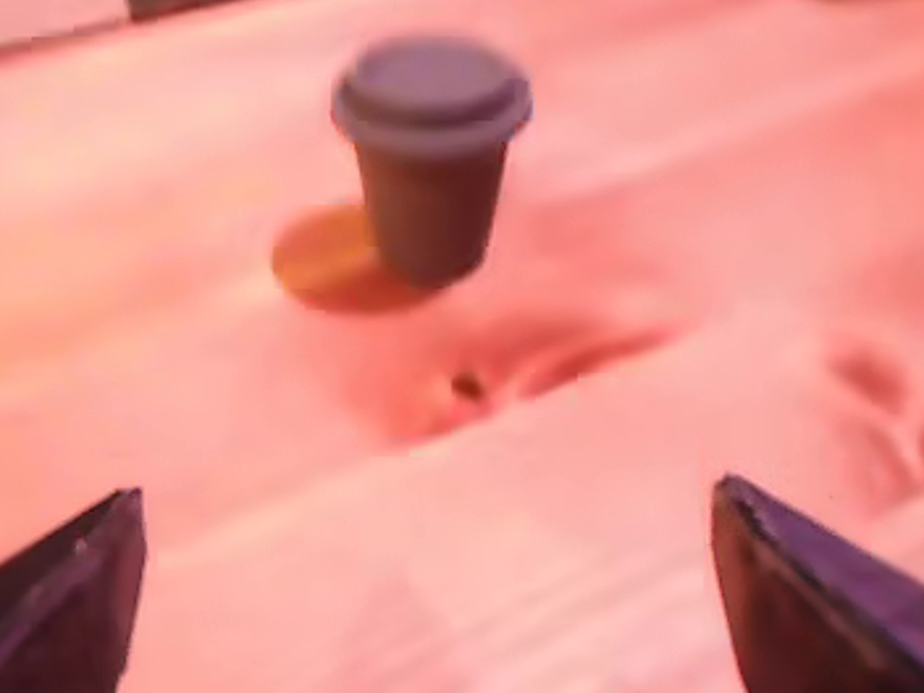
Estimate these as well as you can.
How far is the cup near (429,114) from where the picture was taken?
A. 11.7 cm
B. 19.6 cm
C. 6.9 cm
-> B. 19.6 cm
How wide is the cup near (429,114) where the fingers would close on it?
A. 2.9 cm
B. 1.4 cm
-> A. 2.9 cm
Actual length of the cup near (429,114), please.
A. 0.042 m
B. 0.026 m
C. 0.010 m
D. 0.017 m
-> A. 0.042 m
